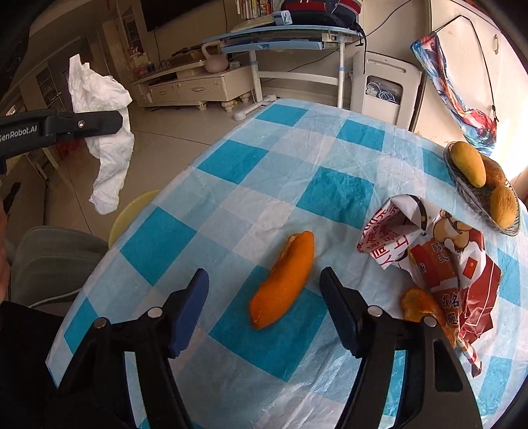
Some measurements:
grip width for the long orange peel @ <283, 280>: 0.02 metres.
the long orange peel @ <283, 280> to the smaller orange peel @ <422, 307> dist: 0.09 metres.
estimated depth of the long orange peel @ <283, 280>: 0.10 metres.
